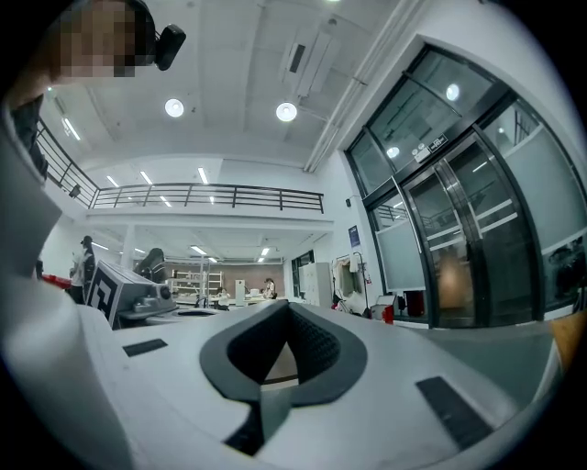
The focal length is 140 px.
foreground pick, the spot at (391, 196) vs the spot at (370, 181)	The spot at (391, 196).
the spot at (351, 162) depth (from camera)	3.39 m.
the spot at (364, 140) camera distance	2.91 m.
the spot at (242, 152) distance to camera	3.83 m.
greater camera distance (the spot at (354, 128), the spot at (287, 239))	The spot at (287, 239).
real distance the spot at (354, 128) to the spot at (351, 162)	0.88 m.
